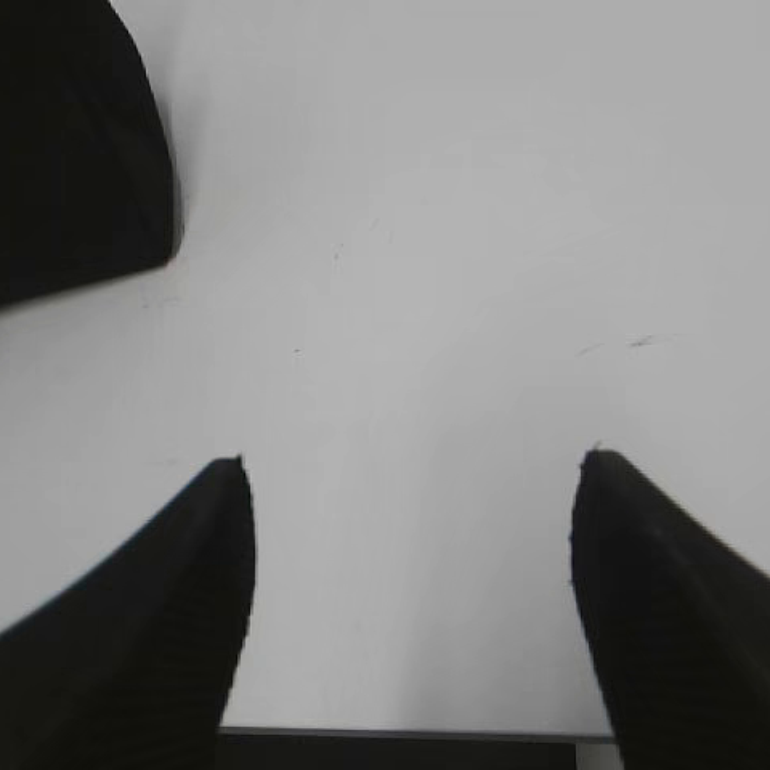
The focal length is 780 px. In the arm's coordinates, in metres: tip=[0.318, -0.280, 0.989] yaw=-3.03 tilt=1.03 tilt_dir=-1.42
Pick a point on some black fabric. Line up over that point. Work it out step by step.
Black fabric: at (61, 204)
Going straight down, the gripper lands at: (449, 744)
Offset right in the picture ≈ -0.183 m
Offset up in the picture ≈ 0.241 m
Picture right, in the arm's axes = (cos(yaw), sin(yaw)) = (cos(-3.03), sin(-3.03)) = (-0.994, -0.111)
Picture up, in the arm's axes = (-sin(yaw), cos(yaw)) = (0.111, -0.994)
Move = offset right × picture right + offset up × picture up = -0.183 × (-0.994, -0.111) + 0.241 × (0.111, -0.994) = (0.209, -0.219) m
New position = tip + move = (0.318, -0.280) + (0.209, -0.219) = (0.527, -0.499) m
Distance to move = √(0.209² + (-0.219)²) = 0.303 m
Lined up before the move (within 0.02 m)? 0.303 ≥ 0.02, so no
